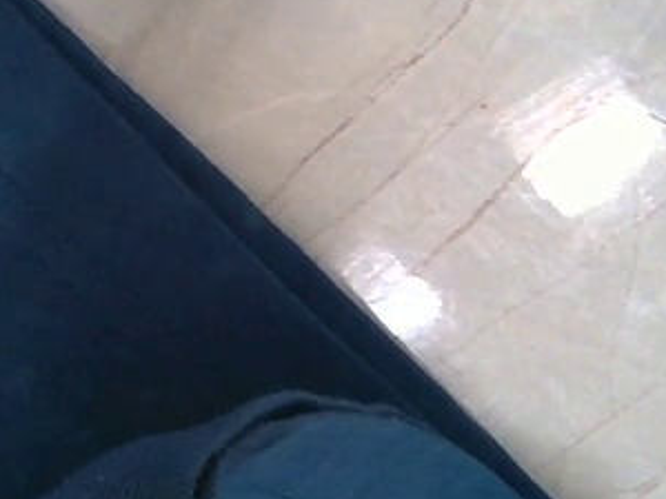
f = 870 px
- How far is the surface at (12, 129) from where the picture was taken?
Options: 2.2 inches | 4.7 inches | 10.1 inches | 1.0 inches
- 4.7 inches
- The surface at (172, 422) from the surface at (400, 129), distance?
Options: 2.4 inches | 4.6 inches
- 2.4 inches
- Tell me which of the surface at (385, 83) and the surface at (525, 304) sits nearer to the lens.
Options: the surface at (385, 83) | the surface at (525, 304)
- the surface at (385, 83)
- Measure the straight-line distance from the surface at (12, 129) to the surface at (431, 342).
Options: 0.4 inches | 1.6 inches | 0.8 inches | 3.0 inches
- 3.0 inches
- Could you estimate how far the surface at (172, 422) is from the camera?
Options: 1.4 inches | 5.7 inches | 3.6 inches | 2.3 inches
- 5.7 inches
- How far away from the viewer does the surface at (431, 342) sit?
Options: 18.4 inches | 10.4 inches | 5.9 inches
- 5.9 inches
